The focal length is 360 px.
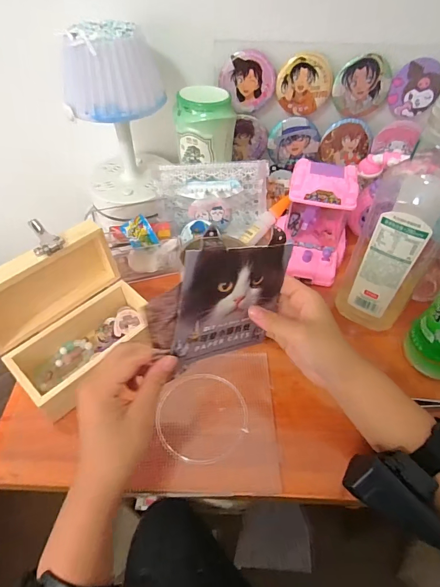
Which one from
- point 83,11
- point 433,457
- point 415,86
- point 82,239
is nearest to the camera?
point 433,457

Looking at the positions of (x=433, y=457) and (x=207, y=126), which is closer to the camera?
(x=433, y=457)

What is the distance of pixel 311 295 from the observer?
1.083 feet

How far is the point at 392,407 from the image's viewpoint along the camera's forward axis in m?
0.304

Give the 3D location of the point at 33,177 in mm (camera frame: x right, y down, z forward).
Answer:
(-430, -267, 840)

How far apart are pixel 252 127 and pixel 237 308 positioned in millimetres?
312

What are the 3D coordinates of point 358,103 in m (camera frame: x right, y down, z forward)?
(0.183, -0.250, 0.480)

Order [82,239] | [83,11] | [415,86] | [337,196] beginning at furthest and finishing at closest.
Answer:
[83,11]
[415,86]
[337,196]
[82,239]

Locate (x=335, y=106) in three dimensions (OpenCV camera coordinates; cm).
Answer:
(15.5, -25.1, 49.0)

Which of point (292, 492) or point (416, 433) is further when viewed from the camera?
point (292, 492)

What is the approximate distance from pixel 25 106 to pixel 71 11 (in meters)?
0.210

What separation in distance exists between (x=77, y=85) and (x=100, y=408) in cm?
33.7

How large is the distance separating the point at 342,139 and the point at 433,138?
243mm

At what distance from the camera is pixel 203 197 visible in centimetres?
48.8

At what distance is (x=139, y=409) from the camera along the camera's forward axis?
277 mm

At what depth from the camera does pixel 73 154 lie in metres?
0.865

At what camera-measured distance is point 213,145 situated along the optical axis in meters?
0.450

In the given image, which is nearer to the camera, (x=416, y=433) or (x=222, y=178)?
(x=416, y=433)

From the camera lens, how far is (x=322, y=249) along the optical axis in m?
0.468

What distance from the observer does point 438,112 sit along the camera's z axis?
0.276 metres

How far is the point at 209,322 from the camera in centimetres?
30.9

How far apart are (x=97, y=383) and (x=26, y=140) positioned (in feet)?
2.469

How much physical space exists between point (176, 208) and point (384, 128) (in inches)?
12.12
